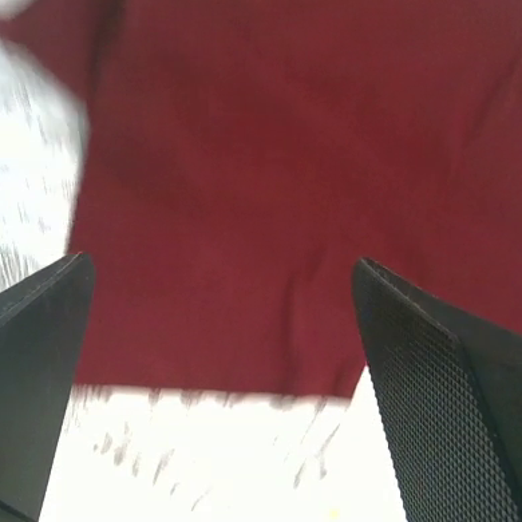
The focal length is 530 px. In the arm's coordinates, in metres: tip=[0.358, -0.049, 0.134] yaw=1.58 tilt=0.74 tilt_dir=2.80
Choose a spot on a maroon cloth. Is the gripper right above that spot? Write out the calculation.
Maroon cloth: at (403, 74)
Where the gripper would land: (148, 196)
Offset right in the picture ≈ 0.140 m
Offset up in the picture ≈ 0.062 m
Picture right, in the arm's axes = (cos(yaw), sin(yaw)) = (cos(1.58), sin(1.58)) = (-0.009, 1.000)
Picture up, in the arm's axes = (-sin(yaw), cos(yaw)) = (-1.000, -0.009)
Move = offset right * picture right + offset up * picture up = 0.140 * (-0.009, 1.000) + 0.062 * (-1.000, -0.009) = (-0.063, 0.139) m
Goal = tip + move = (0.358, -0.049) + (-0.063, 0.139) = (0.295, 0.090) m
Length of the move = sqrt((-0.063)^2 + 0.139^2) = 0.153 m
Lined up (within 0.02 m)? 0.153 >= 0.02, so no
